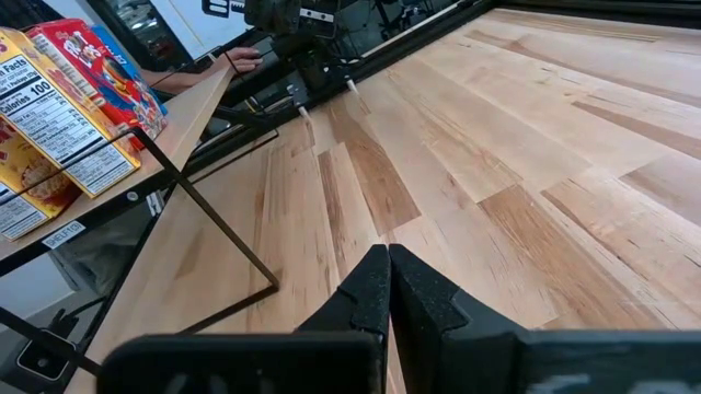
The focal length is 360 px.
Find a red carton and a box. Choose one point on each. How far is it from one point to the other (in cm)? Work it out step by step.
Red carton: at (64, 38), depth ~ 31.4 cm
Box: at (47, 108), depth ~ 24.6 cm
Offset in the image plane ~ 9.2 cm
Depth offset = 31.4 - 24.6 = 6.8 cm
Straight-line distance = sqrt(offset in the image plane**2 + depth offset**2) = sqrt(9.2**2 + 6.8**2) = 11.4 cm
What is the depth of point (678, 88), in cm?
29.8
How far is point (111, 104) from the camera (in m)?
0.328
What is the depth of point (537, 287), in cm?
22.3
